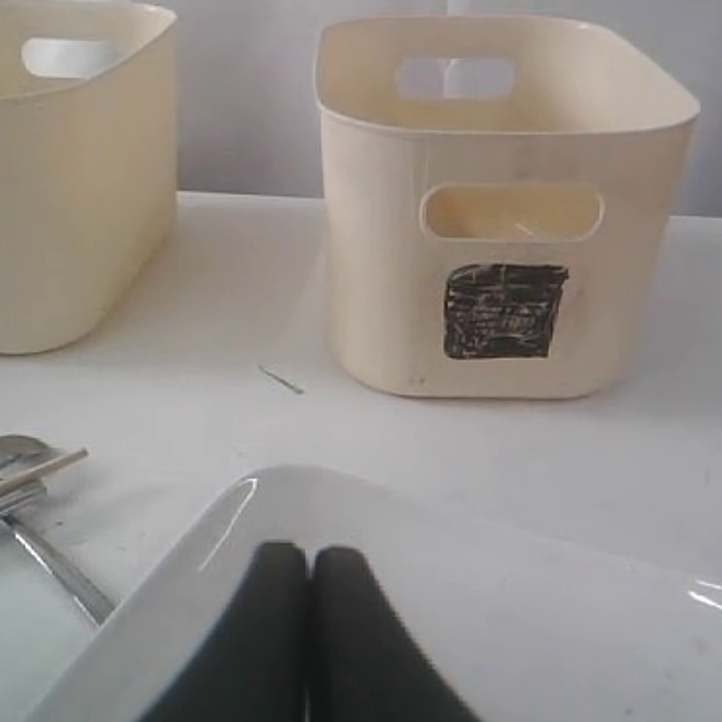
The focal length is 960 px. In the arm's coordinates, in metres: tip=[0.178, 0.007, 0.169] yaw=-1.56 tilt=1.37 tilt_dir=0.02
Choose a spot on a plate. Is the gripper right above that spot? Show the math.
Plate: at (623, 687)
Spot straight below the gripper: below the picture
Gap right in the picture ≈ 0.103 m
Gap up in the picture ≈ 0.138 m
Picture right, in the arm's axes = (cos(yaw), sin(yaw)) = (cos(-1.56), sin(-1.56)) = (0.011, -1.000)
Picture up, in the arm's axes = (-sin(yaw), cos(yaw)) = (1.000, 0.011)
Move = gap right * picture right + gap up * picture up = 0.103 * (0.011, -1.000) + 0.138 * (1.000, 0.011) = (0.139, -0.101) m
Goal = tip + move = (0.178, 0.007) + (0.139, -0.101) = (0.317, -0.094) m
Distance to move = sqrt(0.139^2 + (-0.101)^2) = 0.172 m
Lined up (within 0.02 m)? 0.172 >= 0.02, so no
